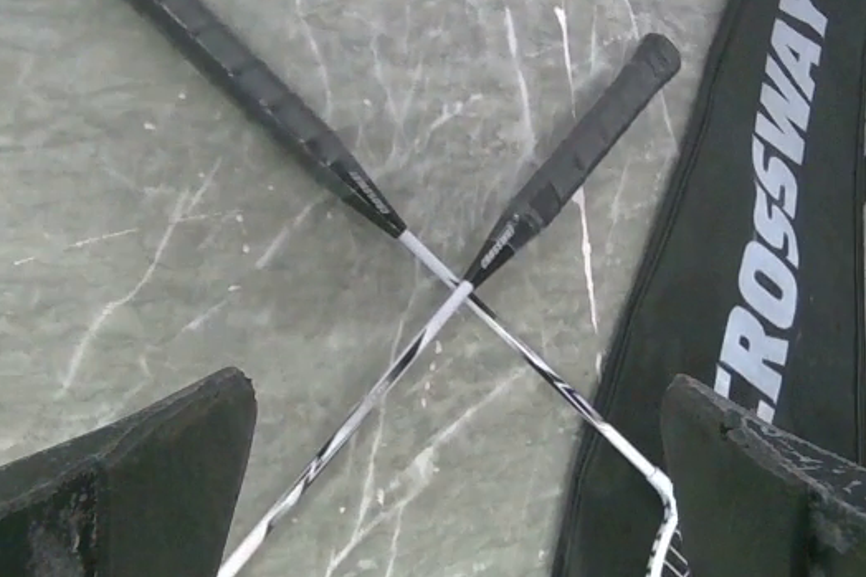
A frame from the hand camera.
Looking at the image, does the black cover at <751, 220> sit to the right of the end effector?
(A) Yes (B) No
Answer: A
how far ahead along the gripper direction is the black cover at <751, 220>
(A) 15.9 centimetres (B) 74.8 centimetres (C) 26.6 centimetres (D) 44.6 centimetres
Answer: C
